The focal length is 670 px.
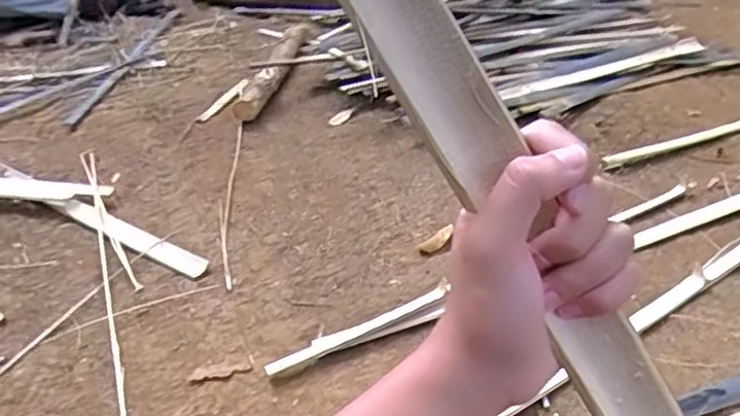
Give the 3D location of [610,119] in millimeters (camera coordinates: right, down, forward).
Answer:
(575, -210, 1574)

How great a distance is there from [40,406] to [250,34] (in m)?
1.446

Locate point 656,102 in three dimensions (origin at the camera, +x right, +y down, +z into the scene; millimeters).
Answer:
(706, -261, 1620)

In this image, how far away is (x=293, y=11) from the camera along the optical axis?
2295 millimetres

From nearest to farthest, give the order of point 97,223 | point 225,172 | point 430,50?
point 430,50, point 97,223, point 225,172

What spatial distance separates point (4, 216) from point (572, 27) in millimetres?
1536

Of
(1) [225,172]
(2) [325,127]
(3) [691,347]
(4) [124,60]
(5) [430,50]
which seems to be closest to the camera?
(5) [430,50]

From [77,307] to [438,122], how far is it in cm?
102.2

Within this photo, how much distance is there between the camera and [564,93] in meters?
1.632

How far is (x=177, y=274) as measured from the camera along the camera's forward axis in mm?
1207

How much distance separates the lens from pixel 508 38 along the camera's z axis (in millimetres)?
1814

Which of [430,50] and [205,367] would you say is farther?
[205,367]

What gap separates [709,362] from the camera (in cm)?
93.3

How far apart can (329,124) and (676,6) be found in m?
1.361

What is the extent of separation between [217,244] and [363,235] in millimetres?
273

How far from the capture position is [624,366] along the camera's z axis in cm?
32.0

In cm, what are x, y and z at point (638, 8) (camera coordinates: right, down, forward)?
(85.2, -63.2, 208.9)

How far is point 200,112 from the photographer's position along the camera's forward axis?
5.726 feet

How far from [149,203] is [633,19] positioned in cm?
153.6

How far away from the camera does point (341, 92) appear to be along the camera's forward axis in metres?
1.732

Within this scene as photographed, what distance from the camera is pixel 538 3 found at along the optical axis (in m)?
2.015

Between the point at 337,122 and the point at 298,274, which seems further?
the point at 337,122

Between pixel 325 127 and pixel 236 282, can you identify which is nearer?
pixel 236 282
